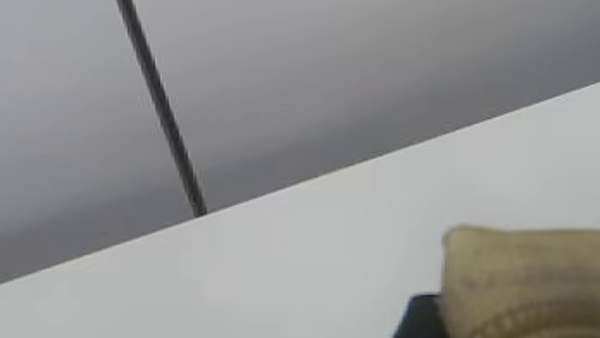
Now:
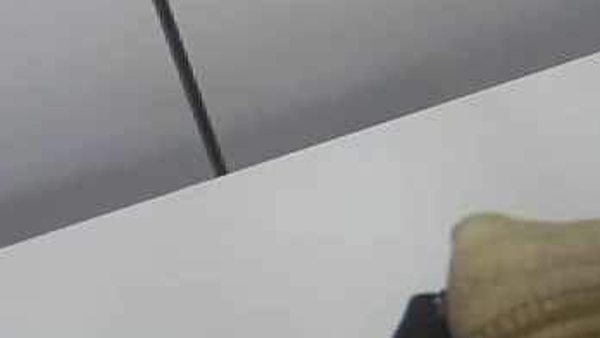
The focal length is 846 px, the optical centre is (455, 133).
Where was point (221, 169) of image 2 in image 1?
[201, 210]
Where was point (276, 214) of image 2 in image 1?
[253, 252]
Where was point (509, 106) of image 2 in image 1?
[488, 140]
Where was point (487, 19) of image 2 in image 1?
[466, 55]
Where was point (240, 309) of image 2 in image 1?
out of view
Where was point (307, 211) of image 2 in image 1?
[284, 248]
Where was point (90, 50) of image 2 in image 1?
[65, 88]
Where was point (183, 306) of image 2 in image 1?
out of view
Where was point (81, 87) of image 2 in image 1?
[56, 125]
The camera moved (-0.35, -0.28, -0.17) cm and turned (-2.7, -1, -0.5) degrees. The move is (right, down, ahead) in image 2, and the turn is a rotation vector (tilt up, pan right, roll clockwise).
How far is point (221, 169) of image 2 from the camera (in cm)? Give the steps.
In image 1: (201, 210)
Lens distortion: small
Without the rotation = (201, 210) rotated by (2.7, 1, 0.5) degrees = (217, 168)
Disparity in x = 217 - 221 = -4 px, too small to triangulate
Estimated depth ~ 57.7 cm
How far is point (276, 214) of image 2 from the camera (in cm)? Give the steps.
In image 1: (253, 252)
Lens distortion: small
Without the rotation = (253, 252) rotated by (2.7, 1, 0.5) degrees = (269, 210)
Disparity in x = 269 - 276 = -7 px, too small to triangulate
Estimated depth ~ 46.2 cm
